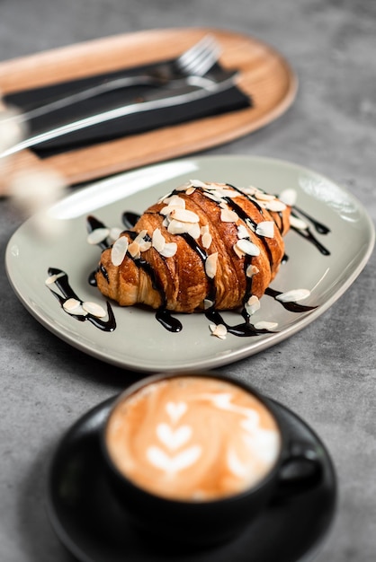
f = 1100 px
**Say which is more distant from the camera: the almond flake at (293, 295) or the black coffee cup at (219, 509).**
The almond flake is further away.

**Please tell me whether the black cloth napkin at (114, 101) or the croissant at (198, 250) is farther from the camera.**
The more distant is the black cloth napkin.

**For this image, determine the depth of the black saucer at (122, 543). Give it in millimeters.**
The black saucer at (122, 543) sits about 528mm away.

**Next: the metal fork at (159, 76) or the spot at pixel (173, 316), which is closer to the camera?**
The spot at pixel (173, 316) sits closer.

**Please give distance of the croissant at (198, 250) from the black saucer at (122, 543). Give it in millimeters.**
207mm or so.

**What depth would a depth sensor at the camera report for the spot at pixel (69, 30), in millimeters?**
Maybe 1097mm.

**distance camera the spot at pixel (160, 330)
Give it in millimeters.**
Its depth is about 665mm.

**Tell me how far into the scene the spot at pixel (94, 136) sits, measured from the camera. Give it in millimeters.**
About 855mm.

